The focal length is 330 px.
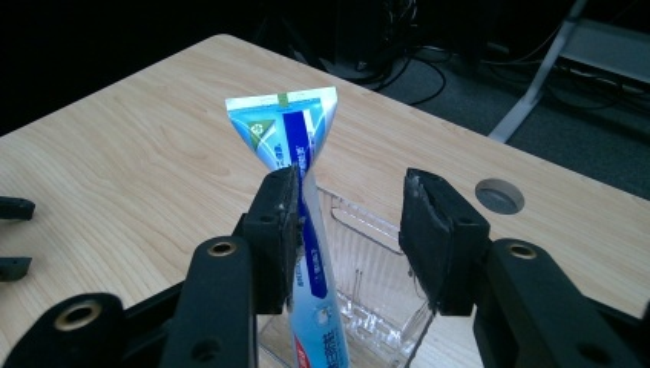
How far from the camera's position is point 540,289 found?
59 mm

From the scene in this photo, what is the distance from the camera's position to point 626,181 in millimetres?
1193

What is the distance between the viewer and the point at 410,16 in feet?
5.380

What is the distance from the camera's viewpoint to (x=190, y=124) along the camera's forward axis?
0.440 meters

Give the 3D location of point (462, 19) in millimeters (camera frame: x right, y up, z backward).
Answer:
(621, 743, -1480)

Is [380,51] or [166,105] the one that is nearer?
[166,105]

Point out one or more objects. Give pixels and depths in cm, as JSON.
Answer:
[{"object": "container", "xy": [376, 269], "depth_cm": 22.9}, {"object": "tube", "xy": [287, 128], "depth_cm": 17.0}]

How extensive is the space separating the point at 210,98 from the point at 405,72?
1392mm

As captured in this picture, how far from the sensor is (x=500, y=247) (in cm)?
7.1

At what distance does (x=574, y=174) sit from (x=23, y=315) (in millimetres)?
555

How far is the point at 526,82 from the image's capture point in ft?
5.225

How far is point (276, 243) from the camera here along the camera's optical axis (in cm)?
7.7

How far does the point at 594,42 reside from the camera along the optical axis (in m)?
1.191

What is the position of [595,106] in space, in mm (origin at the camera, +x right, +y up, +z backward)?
(1221, 352, -1480)

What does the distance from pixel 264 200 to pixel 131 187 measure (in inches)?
13.57

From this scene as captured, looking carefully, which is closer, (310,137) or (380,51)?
(310,137)

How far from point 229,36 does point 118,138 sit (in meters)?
0.296

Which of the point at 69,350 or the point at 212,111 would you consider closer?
the point at 69,350
